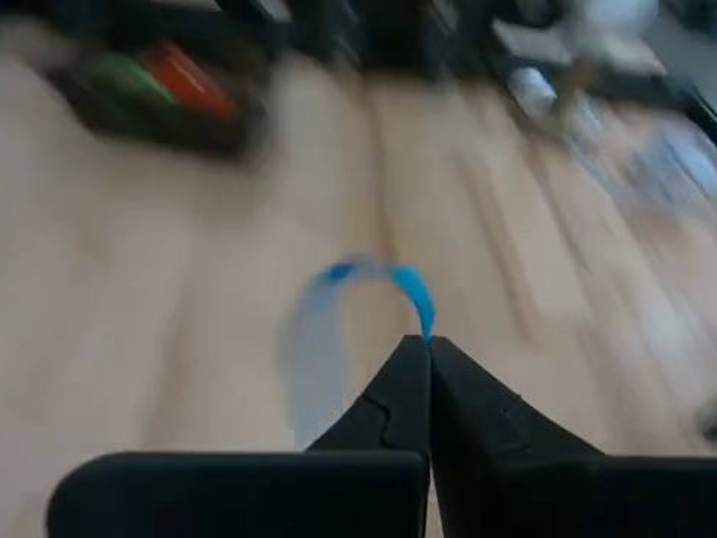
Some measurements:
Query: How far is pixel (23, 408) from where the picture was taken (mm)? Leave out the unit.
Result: 235
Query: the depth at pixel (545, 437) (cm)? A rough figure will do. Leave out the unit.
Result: 6
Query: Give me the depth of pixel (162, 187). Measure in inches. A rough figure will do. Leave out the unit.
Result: 14
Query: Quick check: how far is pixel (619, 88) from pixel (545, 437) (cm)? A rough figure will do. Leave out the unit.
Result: 59
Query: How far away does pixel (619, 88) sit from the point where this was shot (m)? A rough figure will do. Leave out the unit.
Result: 0.53
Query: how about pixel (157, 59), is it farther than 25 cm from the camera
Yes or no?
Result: Yes
